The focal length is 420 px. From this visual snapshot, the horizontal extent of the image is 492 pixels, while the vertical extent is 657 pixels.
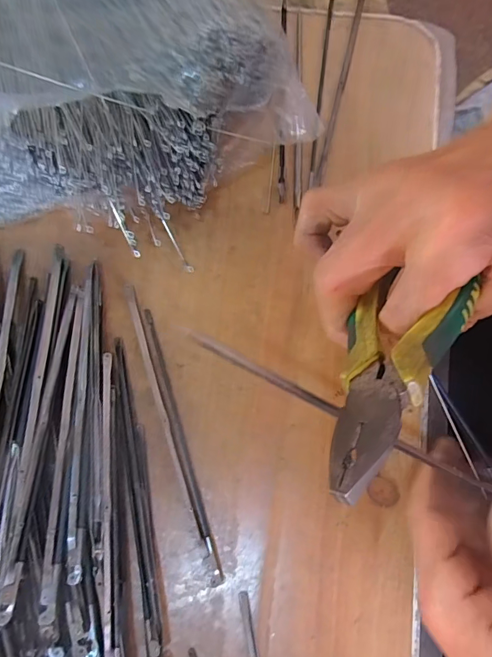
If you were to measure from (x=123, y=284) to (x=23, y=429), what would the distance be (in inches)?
4.16

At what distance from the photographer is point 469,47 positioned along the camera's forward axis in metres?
1.117

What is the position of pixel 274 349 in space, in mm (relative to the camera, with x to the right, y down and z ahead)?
(20, 17, 262)

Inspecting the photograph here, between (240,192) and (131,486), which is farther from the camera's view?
(240,192)

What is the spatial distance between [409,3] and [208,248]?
1235 millimetres

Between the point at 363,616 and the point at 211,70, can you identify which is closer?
the point at 363,616

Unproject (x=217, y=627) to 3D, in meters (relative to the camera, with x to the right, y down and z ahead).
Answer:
(-0.016, 0.171, 0.212)

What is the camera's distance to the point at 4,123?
256 millimetres

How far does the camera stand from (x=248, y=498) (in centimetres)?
23.6

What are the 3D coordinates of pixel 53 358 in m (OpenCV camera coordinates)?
(-0.112, 0.023, 0.264)

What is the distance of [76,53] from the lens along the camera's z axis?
282 millimetres

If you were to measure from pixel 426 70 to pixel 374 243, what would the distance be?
232 millimetres

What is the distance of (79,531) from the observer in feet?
0.727

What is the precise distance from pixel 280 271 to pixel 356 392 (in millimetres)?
142

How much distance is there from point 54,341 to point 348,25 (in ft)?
1.001

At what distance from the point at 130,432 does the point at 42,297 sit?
105 millimetres

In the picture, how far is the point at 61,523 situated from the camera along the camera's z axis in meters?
0.223

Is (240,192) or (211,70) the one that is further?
(240,192)

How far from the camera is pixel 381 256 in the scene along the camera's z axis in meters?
0.171

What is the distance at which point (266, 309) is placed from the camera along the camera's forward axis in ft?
0.895

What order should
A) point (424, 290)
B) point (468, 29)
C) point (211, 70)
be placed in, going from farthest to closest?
point (468, 29), point (211, 70), point (424, 290)

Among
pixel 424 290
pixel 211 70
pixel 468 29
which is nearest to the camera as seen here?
pixel 424 290

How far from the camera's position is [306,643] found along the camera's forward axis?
204mm
